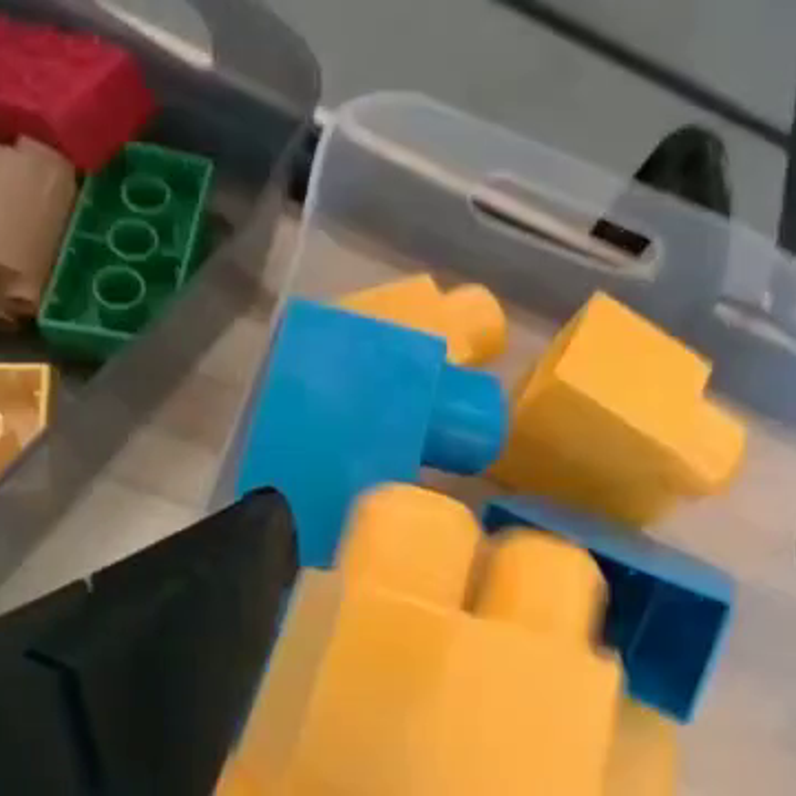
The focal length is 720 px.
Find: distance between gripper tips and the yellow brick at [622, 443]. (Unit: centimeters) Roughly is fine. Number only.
8

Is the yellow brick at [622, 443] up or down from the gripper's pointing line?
down

